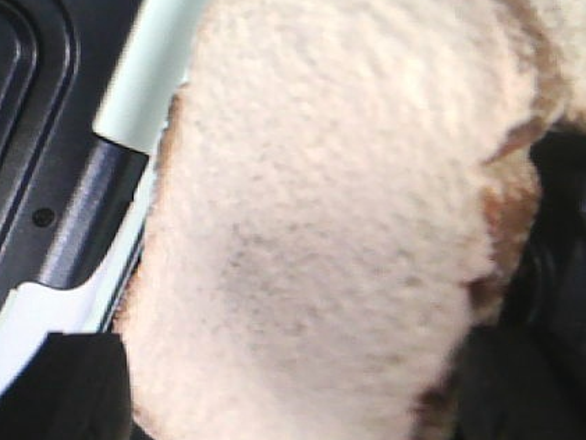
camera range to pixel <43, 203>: 8.5 inches
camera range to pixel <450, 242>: 5.0 inches
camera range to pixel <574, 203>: 5.4 inches
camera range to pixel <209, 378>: 6.4 inches
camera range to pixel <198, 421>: 6.5 inches
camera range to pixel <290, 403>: 5.7 inches
